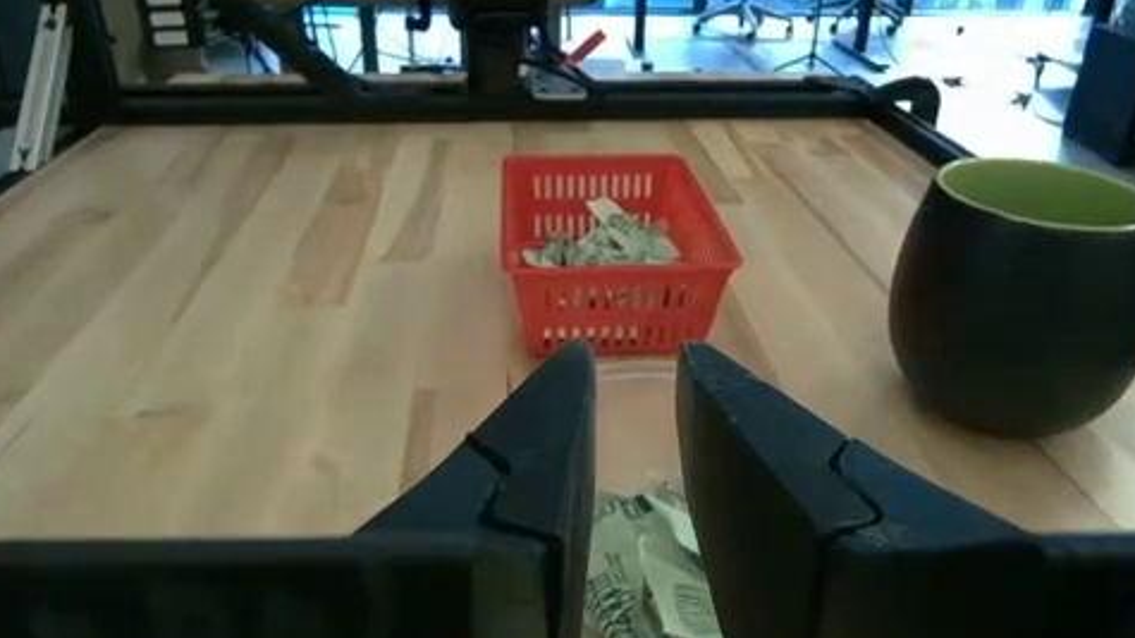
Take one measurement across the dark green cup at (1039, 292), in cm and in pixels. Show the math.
True size ≈ 12.3 cm
Edges: (984, 431), (1087, 173)
Size in the image = √((1087 − 984)² + (431 − 173)²) = 278 px
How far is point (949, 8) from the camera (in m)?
4.295
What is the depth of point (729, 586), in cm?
8.4
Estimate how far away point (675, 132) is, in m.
0.721
